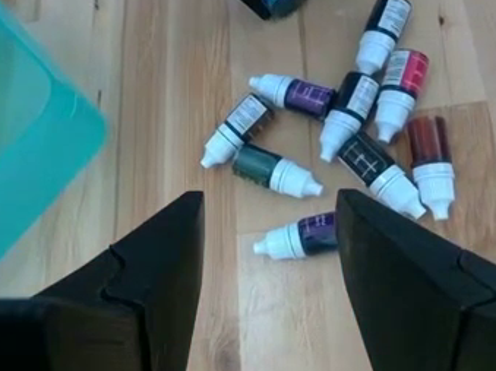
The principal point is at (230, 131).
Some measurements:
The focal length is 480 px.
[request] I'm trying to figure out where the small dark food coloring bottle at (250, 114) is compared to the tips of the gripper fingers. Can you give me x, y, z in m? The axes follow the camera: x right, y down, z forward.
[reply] 0.001, -0.028, 0.147
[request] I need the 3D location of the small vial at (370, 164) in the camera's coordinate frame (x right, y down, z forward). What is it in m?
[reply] 0.068, 0.016, 0.228
